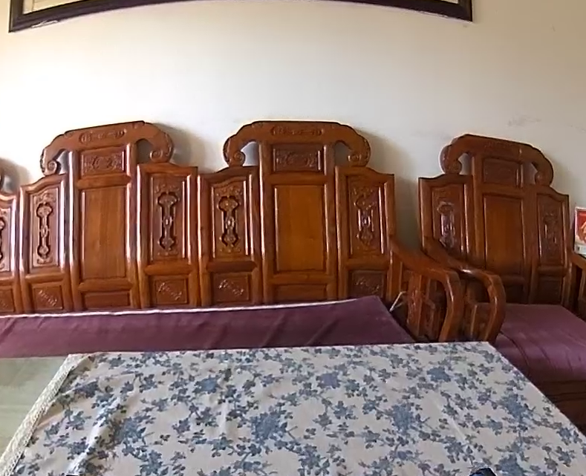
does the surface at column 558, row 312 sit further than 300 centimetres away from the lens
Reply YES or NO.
NO
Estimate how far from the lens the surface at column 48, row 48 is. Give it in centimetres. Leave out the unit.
152.9
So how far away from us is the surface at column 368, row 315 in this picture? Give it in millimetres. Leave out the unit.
1484
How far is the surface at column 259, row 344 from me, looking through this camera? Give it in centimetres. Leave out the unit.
124.4
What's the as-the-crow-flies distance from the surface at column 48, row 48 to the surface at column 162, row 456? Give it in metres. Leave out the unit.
1.639
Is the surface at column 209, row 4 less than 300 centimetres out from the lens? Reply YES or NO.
YES
